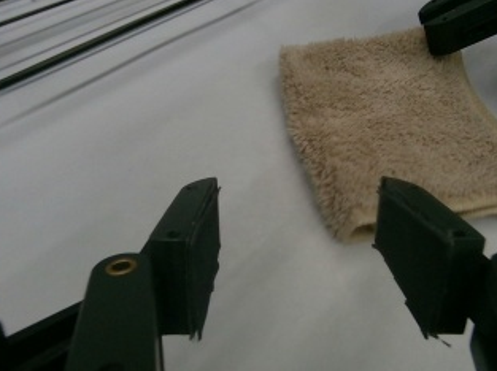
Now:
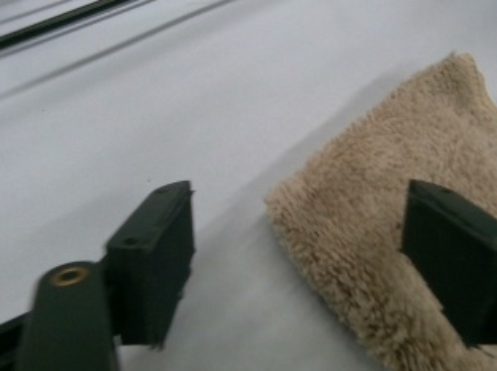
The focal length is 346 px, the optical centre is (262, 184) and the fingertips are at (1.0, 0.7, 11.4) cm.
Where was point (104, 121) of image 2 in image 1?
[92, 132]
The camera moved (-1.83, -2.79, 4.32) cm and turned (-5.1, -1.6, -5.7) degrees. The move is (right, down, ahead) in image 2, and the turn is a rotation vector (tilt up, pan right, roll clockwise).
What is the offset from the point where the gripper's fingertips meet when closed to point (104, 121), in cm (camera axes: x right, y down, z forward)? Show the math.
Match in image 1: (92, 132)
Lens distortion: small
Corrected for the turn = (92, 132) rotated by (5.1, 1.6, 5.7) degrees = (108, 85)
Disparity in y = 85 - 121 = -36 px
Pixels from centre = 85 - 184 = -99 px
Depth = (focal length × move down - pixels from centre × move ahead) / disparity = (346 × (-2.79) - (-99) × 4.32) / (-36) = (-965.34 - (-427.68)) / (-36) = -537.66 / (-36) = 14.9 cm
Right of the camera = (x - centre x) × depth / focal length = (104 - 262) × 14.9 / 346 = -6.8 cm
Down from the camera = (y - centre y) × depth / focal length = (121 - 184) × 14.9 / 346 = -2.7 cm
Offset = (right, down, depth) - fingertips = (-6.8, -2.7, 14.9) - (1.0, 0.7, 11.4) = (-7.8, -3.4, 3.5) cm
Between the fingers? no
